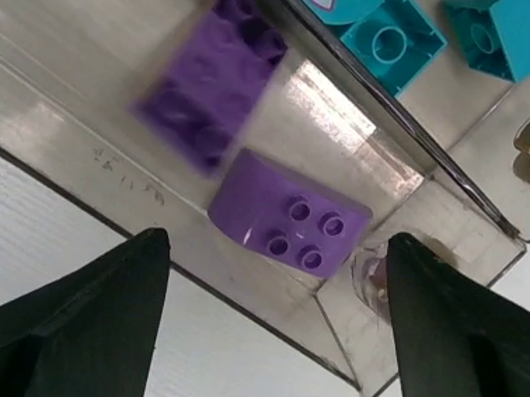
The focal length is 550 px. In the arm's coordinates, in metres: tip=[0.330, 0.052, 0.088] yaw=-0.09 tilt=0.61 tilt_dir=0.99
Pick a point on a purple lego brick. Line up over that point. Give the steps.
Purple lego brick: pixel (267, 206)
Spot straight below the gripper: (225, 164)
Gap right in the picture ~ 0.012 m
Gap up in the picture ~ -0.012 m
Picture right, in the arm's axes = (cos(yaw), sin(yaw)) = (cos(-0.09), sin(-0.09)) = (0.996, -0.090)
Picture up, in the arm's axes = (-sin(yaw), cos(yaw)) = (0.090, 0.996)
Move = gap right * picture right + gap up * picture up = 0.012 * (0.996, -0.090) + (-0.012) * (0.090, 0.996) = (0.011, -0.013) m
Goal = tip + move = (0.330, 0.052) + (0.011, -0.013) = (0.341, 0.039) m
Length of the move = sqrt(0.011**2 + (-0.013)**2) = 0.017 m
Lined up before the move (within 0.02 m)? 0.017 < 0.02, so yes
